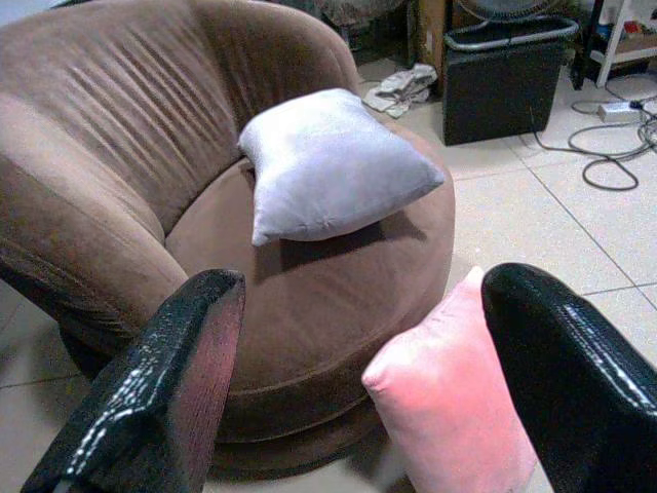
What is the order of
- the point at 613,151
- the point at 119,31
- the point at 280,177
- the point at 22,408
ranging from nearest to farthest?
the point at 280,177 → the point at 119,31 → the point at 22,408 → the point at 613,151

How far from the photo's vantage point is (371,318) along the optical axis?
0.599 m

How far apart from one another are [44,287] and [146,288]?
0.337 ft

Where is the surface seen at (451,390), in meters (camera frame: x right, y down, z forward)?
(0.169, 0.202, 0.580)

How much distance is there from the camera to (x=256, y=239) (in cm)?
57.5

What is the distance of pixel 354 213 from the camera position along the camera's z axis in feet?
1.938

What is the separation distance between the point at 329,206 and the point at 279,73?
50.4cm

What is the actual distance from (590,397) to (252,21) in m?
1.007

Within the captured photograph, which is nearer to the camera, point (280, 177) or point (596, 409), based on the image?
point (596, 409)

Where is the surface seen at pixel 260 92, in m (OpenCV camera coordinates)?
(-0.159, -0.350, 0.954)

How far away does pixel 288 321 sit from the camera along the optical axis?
1.959 ft

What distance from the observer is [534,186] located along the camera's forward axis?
1.328m

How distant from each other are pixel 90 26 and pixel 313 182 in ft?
1.801

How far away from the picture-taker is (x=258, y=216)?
58.1 cm

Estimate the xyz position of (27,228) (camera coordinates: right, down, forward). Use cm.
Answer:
(-32.8, -1.9, 45.1)

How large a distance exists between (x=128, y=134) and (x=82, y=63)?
138 millimetres

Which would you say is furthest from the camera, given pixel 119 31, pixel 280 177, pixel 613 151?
pixel 613 151

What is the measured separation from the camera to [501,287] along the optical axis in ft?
0.300

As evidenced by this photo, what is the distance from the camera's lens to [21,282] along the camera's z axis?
18.05 inches

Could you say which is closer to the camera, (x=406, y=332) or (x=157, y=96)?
(x=406, y=332)

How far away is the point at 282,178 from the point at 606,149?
4.386 feet

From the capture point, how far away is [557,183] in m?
1.327

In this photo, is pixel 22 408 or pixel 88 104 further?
pixel 22 408
